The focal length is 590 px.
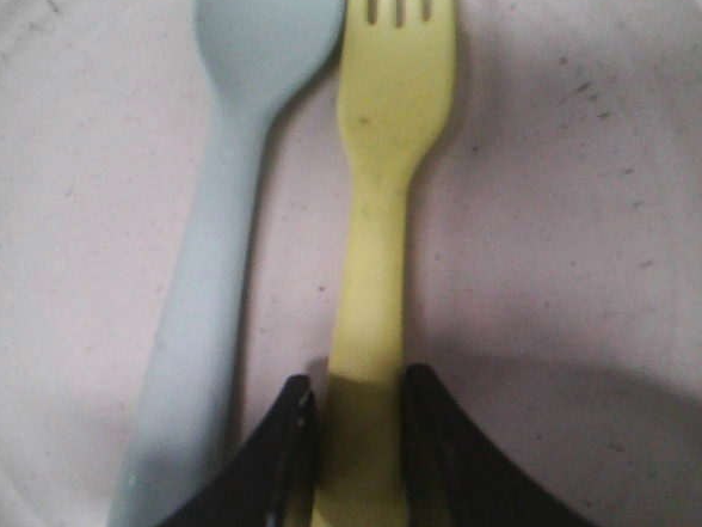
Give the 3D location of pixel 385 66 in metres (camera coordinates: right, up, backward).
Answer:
(0.007, 0.040, -0.120)

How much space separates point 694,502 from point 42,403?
14.0 centimetres

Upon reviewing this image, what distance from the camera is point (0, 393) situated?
12.8cm

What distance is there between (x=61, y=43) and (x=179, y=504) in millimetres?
100

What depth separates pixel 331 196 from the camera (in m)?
0.129

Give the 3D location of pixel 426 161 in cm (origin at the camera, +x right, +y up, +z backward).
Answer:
(1.7, 2.2, -13.0)

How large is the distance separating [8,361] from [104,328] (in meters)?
0.022

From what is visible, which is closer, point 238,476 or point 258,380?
point 238,476

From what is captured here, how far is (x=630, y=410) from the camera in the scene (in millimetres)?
127

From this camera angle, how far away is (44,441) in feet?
0.419

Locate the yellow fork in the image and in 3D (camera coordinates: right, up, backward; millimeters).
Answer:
(394, 104), at (9, 32, -120)

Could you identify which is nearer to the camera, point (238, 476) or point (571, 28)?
point (238, 476)

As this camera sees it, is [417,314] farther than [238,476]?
Yes

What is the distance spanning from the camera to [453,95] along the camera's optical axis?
0.397ft

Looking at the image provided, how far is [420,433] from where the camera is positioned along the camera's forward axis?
9.0cm

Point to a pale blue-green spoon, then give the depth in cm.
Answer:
(233, 282), 12.4 cm

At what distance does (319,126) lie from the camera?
0.130 meters

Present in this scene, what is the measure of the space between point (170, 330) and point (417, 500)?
62 mm

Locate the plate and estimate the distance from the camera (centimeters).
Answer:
(548, 224), 12.9 centimeters

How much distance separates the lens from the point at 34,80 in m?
0.127
